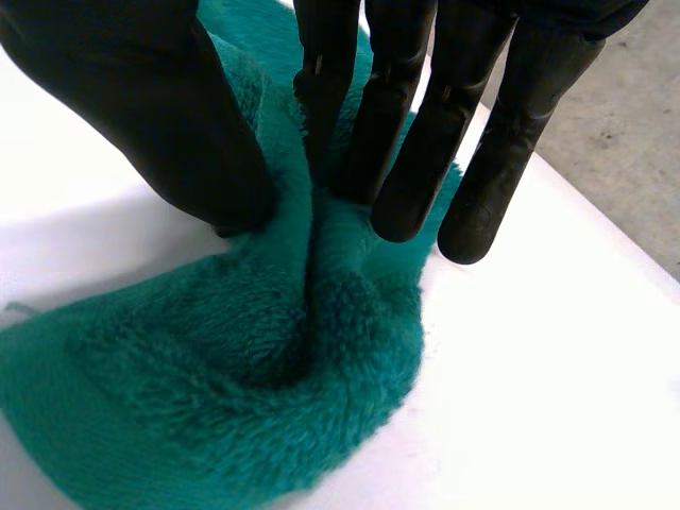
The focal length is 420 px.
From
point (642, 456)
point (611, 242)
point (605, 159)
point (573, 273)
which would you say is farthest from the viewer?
point (605, 159)

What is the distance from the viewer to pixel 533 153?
24.47 inches

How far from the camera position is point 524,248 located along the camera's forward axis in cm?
28.9

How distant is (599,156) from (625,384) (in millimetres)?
466

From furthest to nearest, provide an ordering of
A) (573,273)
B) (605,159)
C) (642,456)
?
(605,159) → (573,273) → (642,456)

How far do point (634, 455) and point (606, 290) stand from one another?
0.572 feet

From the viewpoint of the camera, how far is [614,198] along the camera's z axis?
0.589 metres

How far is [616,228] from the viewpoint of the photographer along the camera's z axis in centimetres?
57.8

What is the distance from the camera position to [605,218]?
1.915 ft

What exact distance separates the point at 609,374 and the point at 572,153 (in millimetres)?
478

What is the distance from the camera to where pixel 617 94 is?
0.562 metres

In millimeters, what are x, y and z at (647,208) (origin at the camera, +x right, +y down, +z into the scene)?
(427, -59, 569)

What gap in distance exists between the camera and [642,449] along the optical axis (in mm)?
195

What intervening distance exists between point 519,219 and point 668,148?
0.377m

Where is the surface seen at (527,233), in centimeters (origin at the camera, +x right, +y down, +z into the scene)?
(14.4, -1.4, 31.5)

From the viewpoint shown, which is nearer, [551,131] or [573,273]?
[573,273]

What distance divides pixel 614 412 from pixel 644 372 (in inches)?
3.10

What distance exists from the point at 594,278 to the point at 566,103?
37.6cm

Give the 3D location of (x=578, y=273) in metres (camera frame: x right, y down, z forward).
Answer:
(0.186, 0.017, 0.320)

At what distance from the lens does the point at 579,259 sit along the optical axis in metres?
0.347

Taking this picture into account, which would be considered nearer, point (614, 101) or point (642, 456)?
point (642, 456)

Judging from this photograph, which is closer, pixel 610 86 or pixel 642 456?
pixel 642 456

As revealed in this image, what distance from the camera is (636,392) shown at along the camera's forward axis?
232 mm
